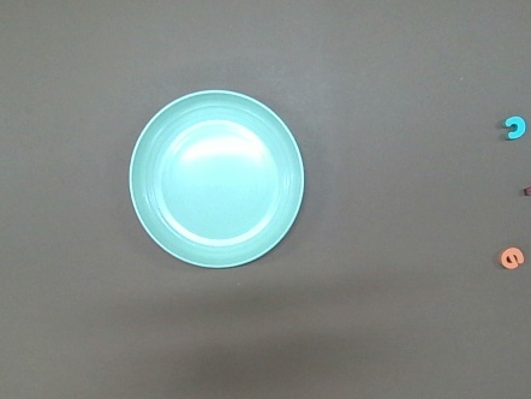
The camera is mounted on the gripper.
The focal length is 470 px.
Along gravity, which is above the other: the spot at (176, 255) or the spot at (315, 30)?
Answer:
spot at (176, 255)
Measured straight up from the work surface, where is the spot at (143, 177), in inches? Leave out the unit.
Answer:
0.6
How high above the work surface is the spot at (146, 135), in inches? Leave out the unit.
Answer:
0.7
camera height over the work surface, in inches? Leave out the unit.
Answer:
21.8
